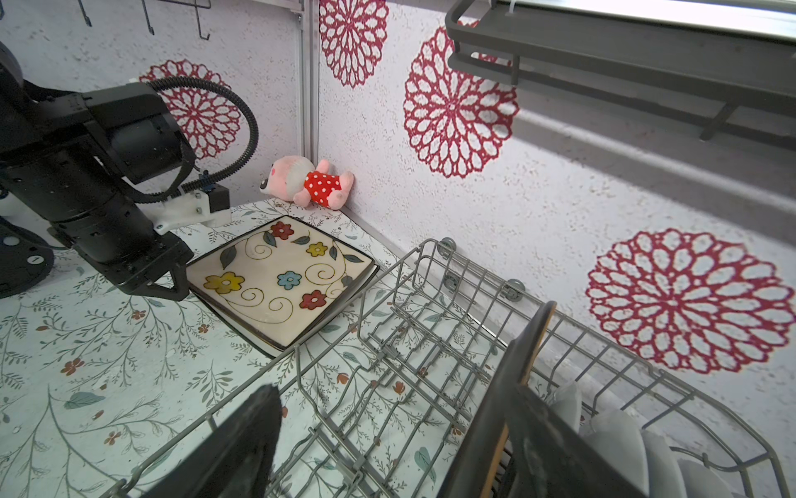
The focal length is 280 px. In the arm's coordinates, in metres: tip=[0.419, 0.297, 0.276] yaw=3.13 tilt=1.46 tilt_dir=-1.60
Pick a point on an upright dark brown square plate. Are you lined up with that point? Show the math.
Upright dark brown square plate: pixel (527, 345)
Where the gripper would land if lowered vertically: below the picture
Error right in the picture ~ 0.100 m
Error up in the picture ~ 0.069 m
Picture right, in the arm's axes = (cos(yaw), sin(yaw)) = (cos(3.13), sin(3.13)) = (-1.000, 0.012)
Picture up, in the arm's axes = (-sin(yaw), cos(yaw)) = (-0.012, -1.000)
Move = error right * picture right + error up * picture up = 0.100 * (-1.000, 0.012) + 0.069 * (-0.012, -1.000) = (-0.101, -0.068) m
New position = tip + move = (0.419, 0.297) + (-0.101, -0.068) = (0.318, 0.229) m
Length of the move = sqrt((-0.101)**2 + (-0.068)**2) = 0.122 m
Lined up (within 0.02 m)? 0.122 >= 0.02, so no
